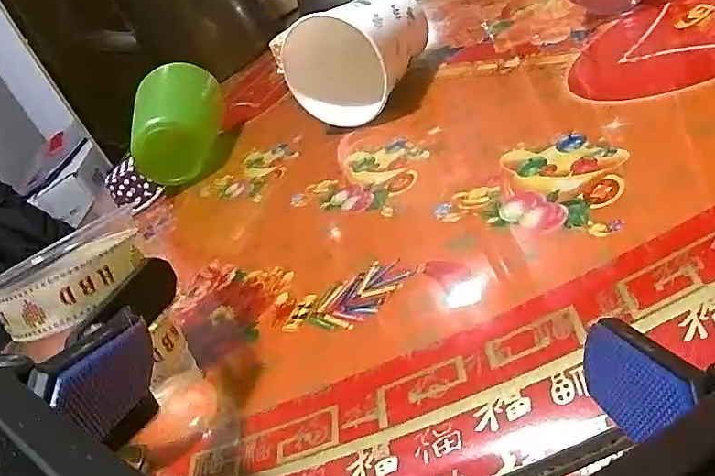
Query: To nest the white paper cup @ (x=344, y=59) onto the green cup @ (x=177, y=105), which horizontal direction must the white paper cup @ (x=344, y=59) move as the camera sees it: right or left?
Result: left
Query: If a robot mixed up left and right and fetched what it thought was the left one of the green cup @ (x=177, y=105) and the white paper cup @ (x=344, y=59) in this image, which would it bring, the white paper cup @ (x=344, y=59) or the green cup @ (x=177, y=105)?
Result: the white paper cup
